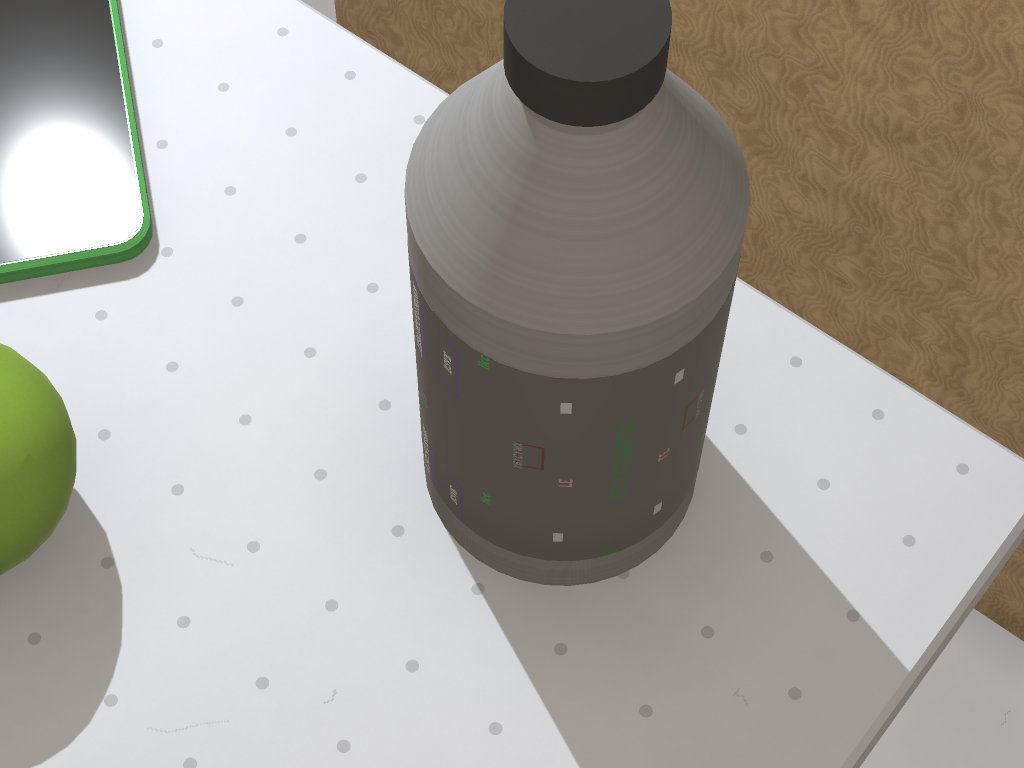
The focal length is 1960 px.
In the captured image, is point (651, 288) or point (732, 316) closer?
point (651, 288)

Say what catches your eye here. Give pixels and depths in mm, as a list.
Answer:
- bottle (571, 290): 372 mm

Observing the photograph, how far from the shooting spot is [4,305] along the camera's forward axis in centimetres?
52.1

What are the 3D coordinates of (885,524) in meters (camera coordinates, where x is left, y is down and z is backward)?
(-0.094, 0.035, -0.491)

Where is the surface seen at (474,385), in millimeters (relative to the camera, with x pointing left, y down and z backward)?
(8, 0, -408)

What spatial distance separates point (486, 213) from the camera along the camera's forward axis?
372mm

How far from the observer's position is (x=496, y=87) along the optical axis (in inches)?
14.55

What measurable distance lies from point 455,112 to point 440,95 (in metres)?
0.17

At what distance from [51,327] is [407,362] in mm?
95

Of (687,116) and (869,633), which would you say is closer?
(687,116)

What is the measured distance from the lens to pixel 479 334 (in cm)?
38.9

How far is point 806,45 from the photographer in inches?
40.33

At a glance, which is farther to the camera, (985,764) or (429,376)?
(985,764)

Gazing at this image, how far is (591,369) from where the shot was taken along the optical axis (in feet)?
1.28

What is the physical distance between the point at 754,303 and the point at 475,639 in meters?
0.12

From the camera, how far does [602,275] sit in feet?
1.22

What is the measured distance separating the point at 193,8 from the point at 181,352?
0.12 m

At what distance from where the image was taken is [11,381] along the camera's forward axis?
1.486ft
